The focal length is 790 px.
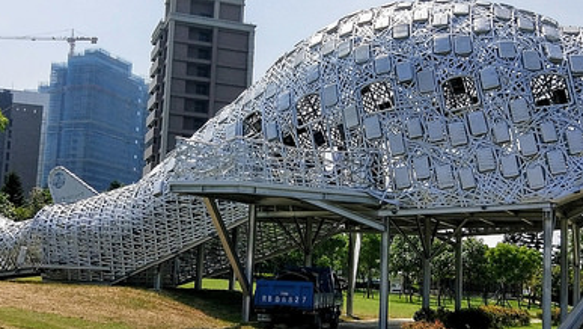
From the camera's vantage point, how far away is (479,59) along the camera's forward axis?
110 ft

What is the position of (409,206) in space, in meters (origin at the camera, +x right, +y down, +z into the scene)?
(5.16, 1.82, 34.58)

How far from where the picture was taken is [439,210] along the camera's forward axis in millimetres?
33644

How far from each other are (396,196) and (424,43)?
22.8ft

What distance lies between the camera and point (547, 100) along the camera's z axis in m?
33.2

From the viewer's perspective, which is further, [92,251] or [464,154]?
[92,251]

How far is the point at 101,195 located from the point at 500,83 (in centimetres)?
2601

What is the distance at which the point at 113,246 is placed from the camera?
45.9 metres

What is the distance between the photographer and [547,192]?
31.3 m

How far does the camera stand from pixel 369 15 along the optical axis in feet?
125

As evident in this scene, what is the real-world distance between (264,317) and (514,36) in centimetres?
1640

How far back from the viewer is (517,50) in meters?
33.3

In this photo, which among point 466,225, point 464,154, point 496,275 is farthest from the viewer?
point 496,275

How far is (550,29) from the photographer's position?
1333 inches

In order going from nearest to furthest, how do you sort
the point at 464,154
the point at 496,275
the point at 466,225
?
the point at 464,154, the point at 466,225, the point at 496,275

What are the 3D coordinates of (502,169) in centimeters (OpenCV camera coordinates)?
(873, 22, 3247)

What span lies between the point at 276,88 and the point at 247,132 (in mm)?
2785

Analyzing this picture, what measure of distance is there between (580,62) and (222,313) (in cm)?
2198

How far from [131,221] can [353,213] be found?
15370mm

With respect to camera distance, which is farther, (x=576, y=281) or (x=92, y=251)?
(x=92, y=251)

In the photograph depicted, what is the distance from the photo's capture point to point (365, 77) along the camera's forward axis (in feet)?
118

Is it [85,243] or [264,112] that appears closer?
[264,112]

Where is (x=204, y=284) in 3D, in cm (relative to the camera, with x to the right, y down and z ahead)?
(-824, 1132, 7505)
